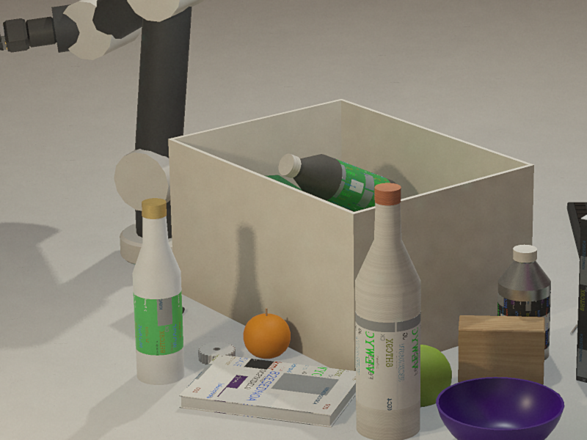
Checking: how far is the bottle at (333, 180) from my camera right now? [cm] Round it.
283 centimeters
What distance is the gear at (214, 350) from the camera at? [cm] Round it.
273 centimeters
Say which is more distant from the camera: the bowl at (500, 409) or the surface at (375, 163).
The surface at (375, 163)
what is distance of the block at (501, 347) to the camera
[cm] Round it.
262 centimeters
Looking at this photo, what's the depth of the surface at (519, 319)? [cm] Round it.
265 centimeters
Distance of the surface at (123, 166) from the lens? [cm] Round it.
302 centimeters
